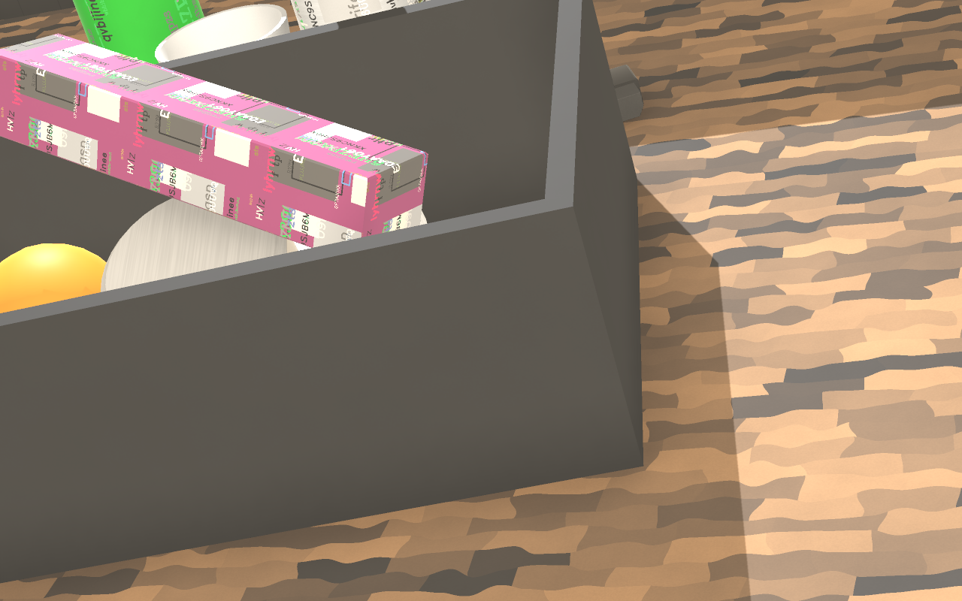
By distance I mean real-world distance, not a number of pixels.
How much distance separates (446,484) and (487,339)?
0.071 meters

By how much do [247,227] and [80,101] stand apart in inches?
3.62

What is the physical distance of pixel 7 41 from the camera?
148.4 centimetres

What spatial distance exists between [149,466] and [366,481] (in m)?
0.089

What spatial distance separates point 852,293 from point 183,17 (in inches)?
19.98

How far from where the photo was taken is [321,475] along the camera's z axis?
0.770 m

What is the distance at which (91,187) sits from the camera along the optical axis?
0.993 m

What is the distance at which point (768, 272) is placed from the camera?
865mm

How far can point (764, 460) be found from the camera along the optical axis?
74.0 centimetres

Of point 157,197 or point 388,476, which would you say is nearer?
point 388,476

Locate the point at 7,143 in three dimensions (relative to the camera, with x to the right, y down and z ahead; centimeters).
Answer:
(-24.6, -8.2, 98.3)

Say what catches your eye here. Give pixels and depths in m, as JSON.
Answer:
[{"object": "box", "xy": [207, 143], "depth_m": 0.789}]

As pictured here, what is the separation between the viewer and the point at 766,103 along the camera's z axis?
1.021 meters

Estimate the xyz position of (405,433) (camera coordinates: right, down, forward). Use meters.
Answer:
(-0.030, 0.053, 0.757)

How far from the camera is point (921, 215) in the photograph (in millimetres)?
872

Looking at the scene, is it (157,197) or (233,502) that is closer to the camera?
(233,502)

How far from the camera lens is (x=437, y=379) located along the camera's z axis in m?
0.744

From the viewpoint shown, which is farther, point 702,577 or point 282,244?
point 282,244
